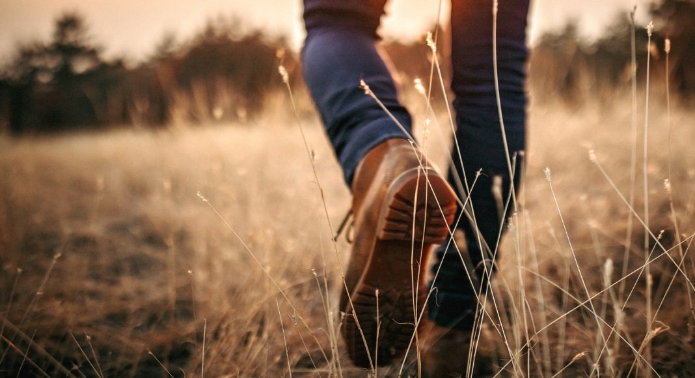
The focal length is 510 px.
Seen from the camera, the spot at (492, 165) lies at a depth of 64 cm.
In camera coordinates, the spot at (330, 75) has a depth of 64 cm.
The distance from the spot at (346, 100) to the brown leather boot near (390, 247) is 19 cm.
